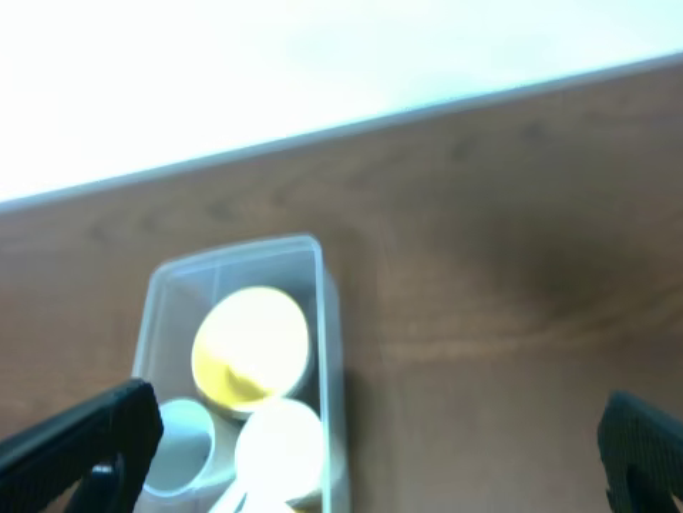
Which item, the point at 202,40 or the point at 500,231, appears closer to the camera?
the point at 500,231

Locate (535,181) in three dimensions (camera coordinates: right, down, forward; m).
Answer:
(0.236, -0.091, 0.543)

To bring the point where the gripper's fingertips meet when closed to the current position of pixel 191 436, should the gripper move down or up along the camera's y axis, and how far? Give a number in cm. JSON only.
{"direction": "down", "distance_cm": 13.2}

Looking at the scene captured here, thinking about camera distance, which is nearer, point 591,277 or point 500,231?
point 591,277

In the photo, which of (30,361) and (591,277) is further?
(30,361)

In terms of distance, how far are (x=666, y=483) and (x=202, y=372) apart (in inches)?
17.37

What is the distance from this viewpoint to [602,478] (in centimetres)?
37.3

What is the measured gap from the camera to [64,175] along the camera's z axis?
2.559ft

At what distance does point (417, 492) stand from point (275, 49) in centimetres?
51.8

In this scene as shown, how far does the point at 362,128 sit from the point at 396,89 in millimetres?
86

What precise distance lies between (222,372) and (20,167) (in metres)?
0.545

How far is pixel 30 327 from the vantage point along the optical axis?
69.8 cm

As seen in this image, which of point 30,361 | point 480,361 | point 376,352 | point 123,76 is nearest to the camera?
point 480,361

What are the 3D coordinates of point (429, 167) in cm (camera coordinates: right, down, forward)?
(11.7, -11.8, 60.8)

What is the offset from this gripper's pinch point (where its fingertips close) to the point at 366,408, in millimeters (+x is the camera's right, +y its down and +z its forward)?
(20, 121, 378)

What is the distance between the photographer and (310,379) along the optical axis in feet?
1.503

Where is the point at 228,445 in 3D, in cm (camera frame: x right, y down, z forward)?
(-10.2, 17.1, 42.5)

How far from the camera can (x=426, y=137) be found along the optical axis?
63.6 centimetres

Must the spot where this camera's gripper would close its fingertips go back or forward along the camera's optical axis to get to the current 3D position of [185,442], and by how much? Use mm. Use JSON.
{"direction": "forward", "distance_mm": 338}

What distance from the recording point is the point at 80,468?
0.251ft

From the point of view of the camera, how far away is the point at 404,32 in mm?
547

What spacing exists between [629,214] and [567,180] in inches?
3.17

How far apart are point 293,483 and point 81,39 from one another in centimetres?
55.2

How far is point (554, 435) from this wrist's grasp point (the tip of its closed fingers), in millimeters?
381

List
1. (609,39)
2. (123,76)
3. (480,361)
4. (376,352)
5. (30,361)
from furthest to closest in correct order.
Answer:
(30,361), (123,76), (609,39), (376,352), (480,361)

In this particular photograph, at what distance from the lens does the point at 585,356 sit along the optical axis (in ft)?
1.398

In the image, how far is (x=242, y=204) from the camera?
2.247 ft
